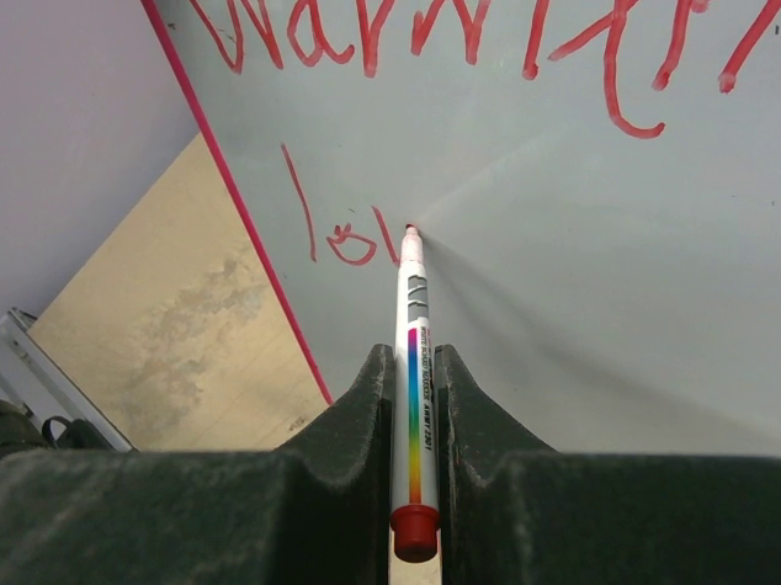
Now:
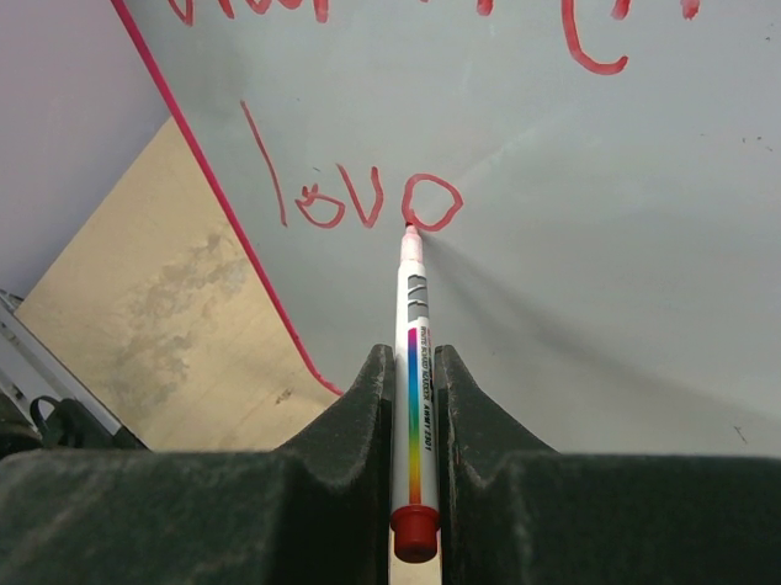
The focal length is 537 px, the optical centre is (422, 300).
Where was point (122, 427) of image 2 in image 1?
[132, 449]
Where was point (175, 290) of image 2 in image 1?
[190, 314]
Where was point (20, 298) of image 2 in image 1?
[33, 317]
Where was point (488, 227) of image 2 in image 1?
[518, 271]
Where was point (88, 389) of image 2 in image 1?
[99, 411]
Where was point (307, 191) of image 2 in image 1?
[340, 230]
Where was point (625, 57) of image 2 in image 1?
[662, 123]
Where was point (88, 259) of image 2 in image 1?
[103, 280]
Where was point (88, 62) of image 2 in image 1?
[113, 89]
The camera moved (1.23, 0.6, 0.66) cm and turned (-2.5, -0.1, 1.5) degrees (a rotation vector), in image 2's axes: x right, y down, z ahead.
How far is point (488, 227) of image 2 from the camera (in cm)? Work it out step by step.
In image 1: (518, 271)
Lens distortion: small
With the camera's turn undone = (518, 271) rotated by (2.5, 0.1, -1.5) degrees = (518, 245)
Parallax in x = 518 - 488 = 30 px
Pixels from centre = 518 - 422 = 96 px
Depth = (focal length × move right - pixels from centre × move ahead) / parallax = (537 × 1.23 - 96 × 0.66) / 30 = (660.51 - 63.36) / 30 = 597.15 / 30 = 19.9 cm
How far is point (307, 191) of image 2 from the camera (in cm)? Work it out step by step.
In image 1: (340, 230)
Lens distortion: small
With the camera's turn undone = (340, 230) rotated by (2.5, 0.1, -1.5) degrees = (338, 208)
Parallax in x = 338 - 307 = 31 px
Pixels from centre = 338 - 422 = -84 px
Depth = (focal length × move right - pixels from centre × move ahead) / parallax = (537 × 1.23 - (-84) × 0.66) / 31 = (660.51 - (-55.44)) / 31 = 715.95 / 31 = 23.1 cm
